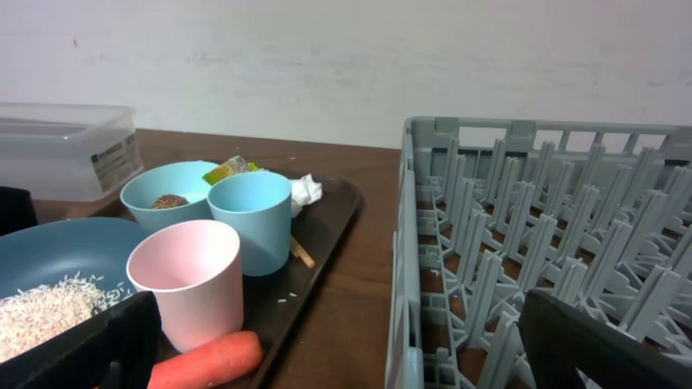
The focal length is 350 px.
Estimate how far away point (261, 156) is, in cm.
60.3
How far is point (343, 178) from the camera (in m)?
0.517
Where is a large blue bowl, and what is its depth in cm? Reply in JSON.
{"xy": [51, 250], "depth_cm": 35.0}
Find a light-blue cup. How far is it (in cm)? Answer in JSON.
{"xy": [249, 199], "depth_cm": 35.6}
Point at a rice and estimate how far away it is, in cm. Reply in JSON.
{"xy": [47, 309], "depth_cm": 30.4}
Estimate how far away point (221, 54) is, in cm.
61.4
